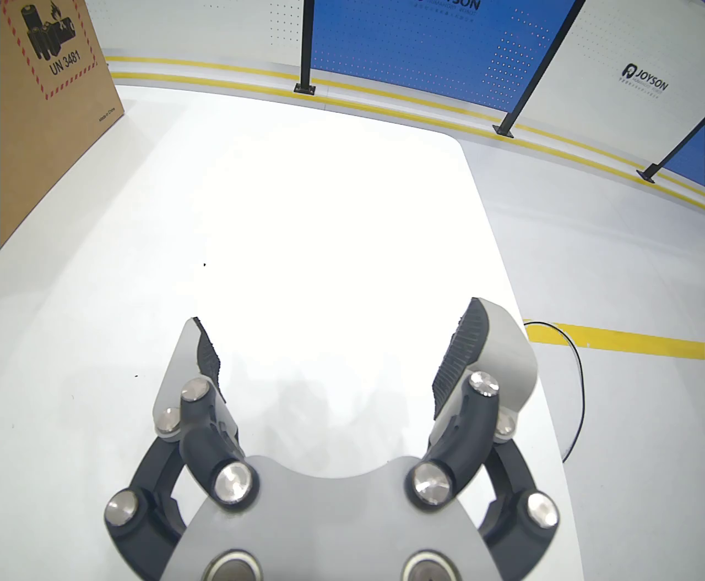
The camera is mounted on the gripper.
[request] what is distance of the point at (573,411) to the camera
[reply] Roughly 86.5 cm from the viewpoint.
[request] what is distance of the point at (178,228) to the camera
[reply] Roughly 24.5 cm from the viewpoint.
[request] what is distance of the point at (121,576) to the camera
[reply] Roughly 12.5 cm from the viewpoint.
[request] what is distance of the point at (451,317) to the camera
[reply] Roughly 23.6 cm from the viewpoint.
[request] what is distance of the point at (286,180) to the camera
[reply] Roughly 30.2 cm from the viewpoint.
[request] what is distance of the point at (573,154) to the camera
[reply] Roughly 193.1 cm from the viewpoint.
